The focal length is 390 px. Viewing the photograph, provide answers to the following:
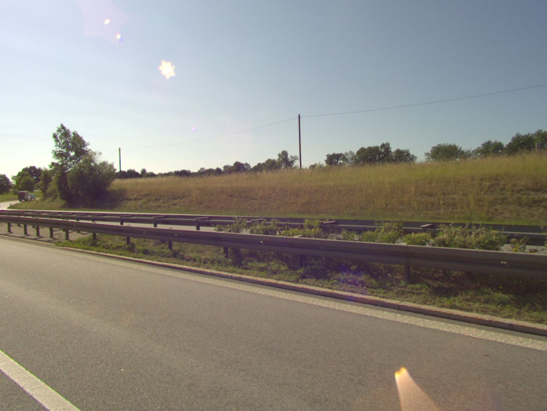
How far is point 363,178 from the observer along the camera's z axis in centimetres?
3230

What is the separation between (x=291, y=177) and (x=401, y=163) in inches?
374

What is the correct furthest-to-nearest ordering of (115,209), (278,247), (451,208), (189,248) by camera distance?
(115,209), (451,208), (189,248), (278,247)

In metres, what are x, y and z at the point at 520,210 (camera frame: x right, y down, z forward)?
(12.83, 0.20, 21.45)

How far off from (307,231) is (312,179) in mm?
28228

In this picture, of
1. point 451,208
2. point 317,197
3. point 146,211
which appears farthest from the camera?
point 146,211

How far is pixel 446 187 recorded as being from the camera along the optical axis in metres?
25.4

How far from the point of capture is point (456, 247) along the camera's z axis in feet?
19.7

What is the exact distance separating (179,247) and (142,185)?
4435 centimetres

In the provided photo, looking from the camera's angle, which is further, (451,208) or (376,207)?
(376,207)

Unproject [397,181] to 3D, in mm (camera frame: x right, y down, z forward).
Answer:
(8630, -1660, 28085)

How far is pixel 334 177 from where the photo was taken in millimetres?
33796

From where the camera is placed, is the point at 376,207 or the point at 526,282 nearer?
the point at 526,282

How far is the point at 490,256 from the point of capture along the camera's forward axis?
204 inches

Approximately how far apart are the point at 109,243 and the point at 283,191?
2279cm

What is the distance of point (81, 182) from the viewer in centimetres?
4961

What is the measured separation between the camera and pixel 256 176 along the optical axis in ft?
142

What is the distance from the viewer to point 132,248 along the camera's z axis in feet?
35.0

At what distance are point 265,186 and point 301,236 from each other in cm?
2919

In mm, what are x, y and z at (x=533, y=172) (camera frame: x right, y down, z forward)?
(15023, -1887, 23886)

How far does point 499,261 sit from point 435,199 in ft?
67.4

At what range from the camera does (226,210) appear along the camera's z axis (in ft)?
112

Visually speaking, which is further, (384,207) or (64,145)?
(64,145)
